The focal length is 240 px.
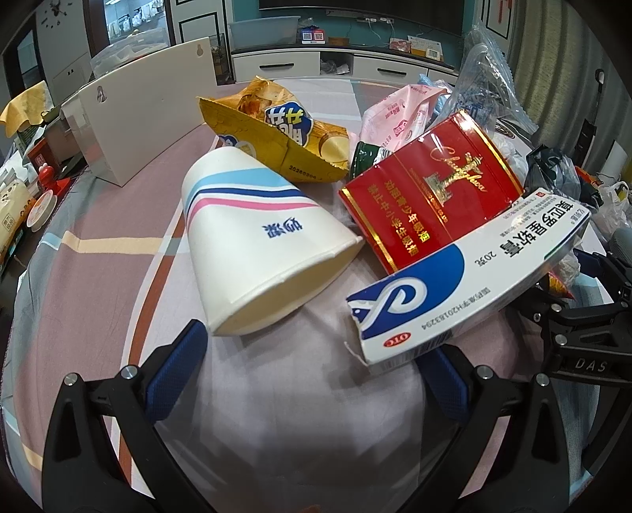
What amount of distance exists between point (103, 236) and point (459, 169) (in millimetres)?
258

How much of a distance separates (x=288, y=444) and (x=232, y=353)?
5.1 cm

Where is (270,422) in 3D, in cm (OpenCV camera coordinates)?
(-1.6, 7.4, 8.7)

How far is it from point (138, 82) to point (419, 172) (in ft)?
0.871

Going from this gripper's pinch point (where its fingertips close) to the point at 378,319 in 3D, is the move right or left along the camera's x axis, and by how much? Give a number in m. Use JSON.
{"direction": "right", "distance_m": 0.027}

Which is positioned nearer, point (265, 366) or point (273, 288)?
point (273, 288)

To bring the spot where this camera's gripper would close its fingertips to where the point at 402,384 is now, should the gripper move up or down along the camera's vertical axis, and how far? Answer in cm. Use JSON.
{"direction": "down", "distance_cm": 2.6}

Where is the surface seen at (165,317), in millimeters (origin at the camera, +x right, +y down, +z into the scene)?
(-79, 35, 116)

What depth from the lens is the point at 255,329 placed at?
98 mm

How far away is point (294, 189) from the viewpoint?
12.8cm

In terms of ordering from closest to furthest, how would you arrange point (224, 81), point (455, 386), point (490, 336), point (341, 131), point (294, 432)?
point (455, 386) < point (294, 432) < point (490, 336) < point (341, 131) < point (224, 81)

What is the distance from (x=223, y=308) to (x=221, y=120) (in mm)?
132

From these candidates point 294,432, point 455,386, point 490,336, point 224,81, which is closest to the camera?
point 455,386

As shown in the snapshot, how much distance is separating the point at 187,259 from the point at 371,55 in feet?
6.218

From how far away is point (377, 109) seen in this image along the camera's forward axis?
16.9 centimetres

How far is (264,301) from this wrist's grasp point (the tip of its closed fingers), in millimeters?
53

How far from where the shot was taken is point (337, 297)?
124 mm

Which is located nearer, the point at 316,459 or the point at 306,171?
the point at 316,459

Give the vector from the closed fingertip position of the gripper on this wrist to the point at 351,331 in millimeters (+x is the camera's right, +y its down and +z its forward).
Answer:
(22, 3, -18)

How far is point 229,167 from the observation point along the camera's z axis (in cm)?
11.3

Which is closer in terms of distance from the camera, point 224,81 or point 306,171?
point 306,171

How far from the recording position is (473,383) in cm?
6.1

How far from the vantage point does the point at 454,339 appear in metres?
0.107

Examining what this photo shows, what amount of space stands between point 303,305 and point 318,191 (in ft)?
0.289

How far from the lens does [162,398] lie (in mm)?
63

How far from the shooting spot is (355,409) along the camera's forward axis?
9.0cm

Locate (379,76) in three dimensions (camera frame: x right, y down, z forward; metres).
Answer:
(0.534, -1.323, 1.390)
